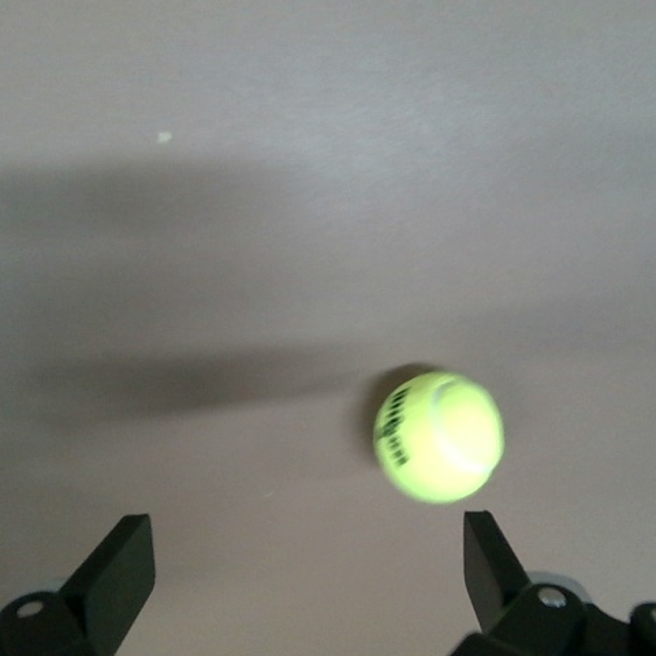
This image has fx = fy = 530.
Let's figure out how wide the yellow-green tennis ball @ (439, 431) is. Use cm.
Approximately 6.7 centimeters.
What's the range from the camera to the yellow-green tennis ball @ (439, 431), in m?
0.261 meters from the camera.
